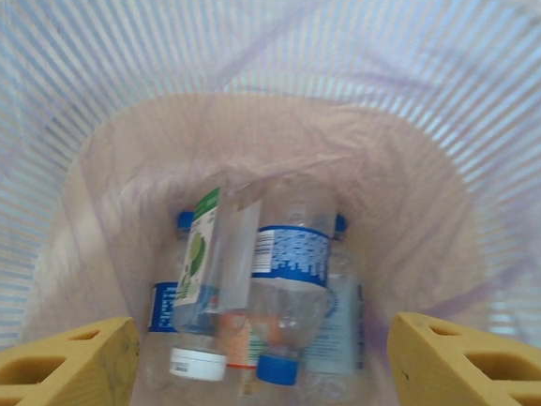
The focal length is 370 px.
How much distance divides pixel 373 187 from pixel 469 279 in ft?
0.35

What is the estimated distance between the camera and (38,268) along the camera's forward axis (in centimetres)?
19.9

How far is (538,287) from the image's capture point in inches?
5.63

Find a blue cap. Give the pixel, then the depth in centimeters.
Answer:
[278,369], 26.5 centimeters

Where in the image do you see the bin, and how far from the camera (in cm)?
(45,131), 17.4 cm

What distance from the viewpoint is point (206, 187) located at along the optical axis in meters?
0.30

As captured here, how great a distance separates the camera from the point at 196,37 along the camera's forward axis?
0.17 meters

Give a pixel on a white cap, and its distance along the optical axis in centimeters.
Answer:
(198,365), 25.2 centimeters

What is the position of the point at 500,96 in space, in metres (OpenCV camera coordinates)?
(0.096, -0.045, 0.156)

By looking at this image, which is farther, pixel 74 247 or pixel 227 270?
pixel 227 270

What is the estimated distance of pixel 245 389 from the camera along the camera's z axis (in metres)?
0.30

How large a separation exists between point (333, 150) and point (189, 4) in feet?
0.46

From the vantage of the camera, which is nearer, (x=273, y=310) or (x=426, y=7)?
(x=426, y=7)

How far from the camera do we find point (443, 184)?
0.21 metres

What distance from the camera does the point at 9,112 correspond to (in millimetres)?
153

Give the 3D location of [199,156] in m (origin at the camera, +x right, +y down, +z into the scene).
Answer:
(-0.051, -0.034, 0.264)

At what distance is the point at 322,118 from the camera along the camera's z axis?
0.23 metres

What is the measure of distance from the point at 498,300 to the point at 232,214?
19.1 cm

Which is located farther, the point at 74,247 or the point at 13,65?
the point at 74,247

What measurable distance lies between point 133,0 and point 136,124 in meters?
0.08
